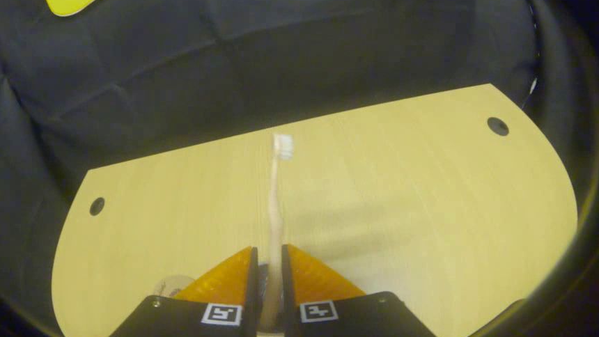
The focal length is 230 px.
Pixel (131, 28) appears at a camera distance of 27.1 centimeters.
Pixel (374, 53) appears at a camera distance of 40.5 centimeters.
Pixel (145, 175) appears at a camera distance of 41.1 centimeters.
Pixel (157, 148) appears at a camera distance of 57.3 centimeters.
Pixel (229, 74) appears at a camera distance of 42.1 centimeters.
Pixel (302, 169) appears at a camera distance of 36.0 centimeters.
